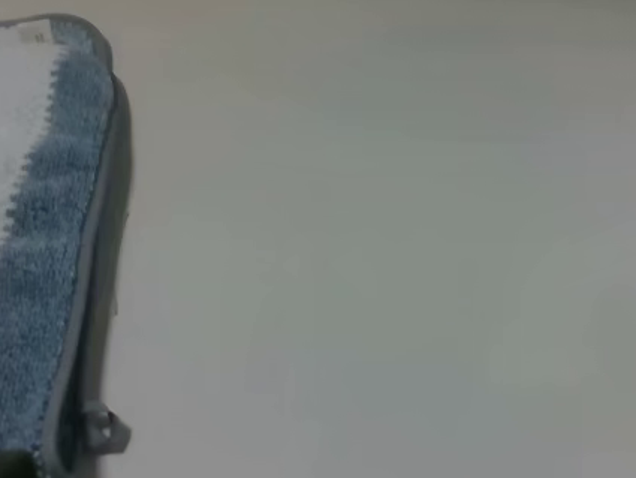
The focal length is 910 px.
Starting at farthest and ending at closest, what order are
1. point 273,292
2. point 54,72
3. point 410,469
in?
point 54,72 > point 273,292 > point 410,469

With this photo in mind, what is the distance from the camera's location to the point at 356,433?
1.379 feet

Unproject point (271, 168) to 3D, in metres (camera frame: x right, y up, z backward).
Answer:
(-0.027, 0.042, -0.544)

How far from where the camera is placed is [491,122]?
1.887 ft

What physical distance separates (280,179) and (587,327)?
195mm

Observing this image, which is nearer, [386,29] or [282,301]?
[282,301]

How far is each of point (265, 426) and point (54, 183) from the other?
0.584ft

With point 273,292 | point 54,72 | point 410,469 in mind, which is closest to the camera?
point 410,469

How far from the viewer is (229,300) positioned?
47.5cm

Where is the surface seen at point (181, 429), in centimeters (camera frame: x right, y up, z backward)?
(-6.3, -8.8, -42.3)

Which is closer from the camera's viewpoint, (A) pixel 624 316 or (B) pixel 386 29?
(A) pixel 624 316

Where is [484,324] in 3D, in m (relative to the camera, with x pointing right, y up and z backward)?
(0.085, -0.044, -0.464)

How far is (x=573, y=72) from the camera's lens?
0.612 m

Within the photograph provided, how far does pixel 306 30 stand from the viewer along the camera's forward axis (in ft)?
2.098

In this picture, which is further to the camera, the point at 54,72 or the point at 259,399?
the point at 54,72

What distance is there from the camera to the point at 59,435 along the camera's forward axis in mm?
394

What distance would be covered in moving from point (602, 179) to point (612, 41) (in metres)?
0.144

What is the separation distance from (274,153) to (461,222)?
0.400 feet

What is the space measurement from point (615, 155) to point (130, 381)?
12.52 inches

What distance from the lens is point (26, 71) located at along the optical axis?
57.3 centimetres

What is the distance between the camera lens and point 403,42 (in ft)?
2.072

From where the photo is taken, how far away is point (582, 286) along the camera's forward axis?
48.2 centimetres
